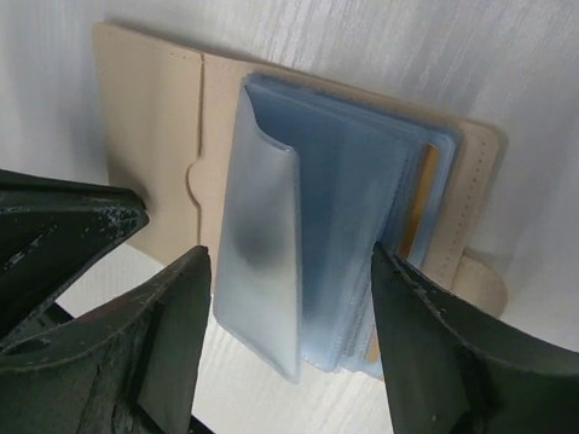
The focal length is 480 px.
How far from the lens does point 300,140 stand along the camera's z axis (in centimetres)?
15.4

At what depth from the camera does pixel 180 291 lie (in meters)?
0.110

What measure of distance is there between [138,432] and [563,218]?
0.115m

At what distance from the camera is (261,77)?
159 mm

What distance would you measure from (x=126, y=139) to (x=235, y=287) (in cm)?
8.5

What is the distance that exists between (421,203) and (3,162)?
0.800 feet

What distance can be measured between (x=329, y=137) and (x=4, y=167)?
0.714 ft

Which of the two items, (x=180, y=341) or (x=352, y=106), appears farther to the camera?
(x=352, y=106)

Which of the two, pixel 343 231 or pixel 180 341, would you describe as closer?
pixel 180 341

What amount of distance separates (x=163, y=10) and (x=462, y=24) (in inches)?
4.26

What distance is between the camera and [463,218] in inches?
5.57

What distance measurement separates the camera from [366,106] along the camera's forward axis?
0.144 meters

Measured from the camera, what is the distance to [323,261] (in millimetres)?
165

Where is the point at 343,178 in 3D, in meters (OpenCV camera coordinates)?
(0.017, -0.012, 0.150)

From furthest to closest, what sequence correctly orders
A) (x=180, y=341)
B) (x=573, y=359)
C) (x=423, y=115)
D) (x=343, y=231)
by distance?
1. (x=343, y=231)
2. (x=423, y=115)
3. (x=180, y=341)
4. (x=573, y=359)

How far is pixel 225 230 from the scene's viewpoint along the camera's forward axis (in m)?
0.174

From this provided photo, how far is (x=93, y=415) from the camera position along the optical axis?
0.065 metres

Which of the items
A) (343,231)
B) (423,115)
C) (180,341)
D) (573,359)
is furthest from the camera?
(343,231)

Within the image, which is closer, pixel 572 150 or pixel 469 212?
pixel 572 150

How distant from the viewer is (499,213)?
135 millimetres

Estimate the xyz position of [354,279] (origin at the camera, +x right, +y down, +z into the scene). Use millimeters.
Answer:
(22, 21, 162)

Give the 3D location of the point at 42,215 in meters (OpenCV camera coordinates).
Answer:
(-0.095, -0.001, 0.184)
